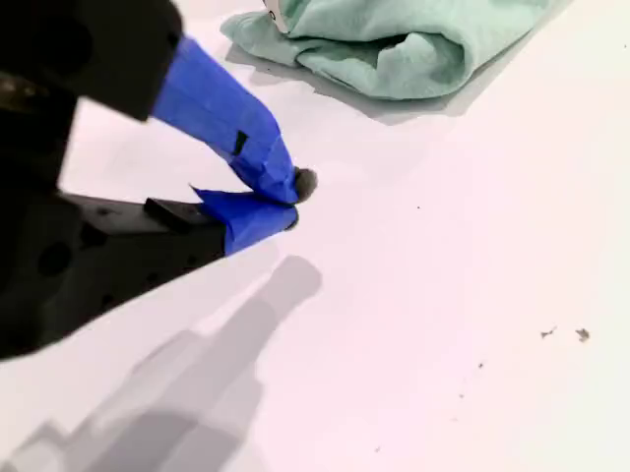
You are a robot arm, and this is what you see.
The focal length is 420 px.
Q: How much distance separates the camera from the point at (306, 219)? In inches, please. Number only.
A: 6.6
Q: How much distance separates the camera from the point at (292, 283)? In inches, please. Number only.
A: 5.8
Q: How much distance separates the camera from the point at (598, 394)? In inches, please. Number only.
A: 3.8
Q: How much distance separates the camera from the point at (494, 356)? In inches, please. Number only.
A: 4.3
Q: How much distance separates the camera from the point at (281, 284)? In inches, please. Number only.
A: 5.8
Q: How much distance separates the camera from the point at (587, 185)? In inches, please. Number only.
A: 5.3
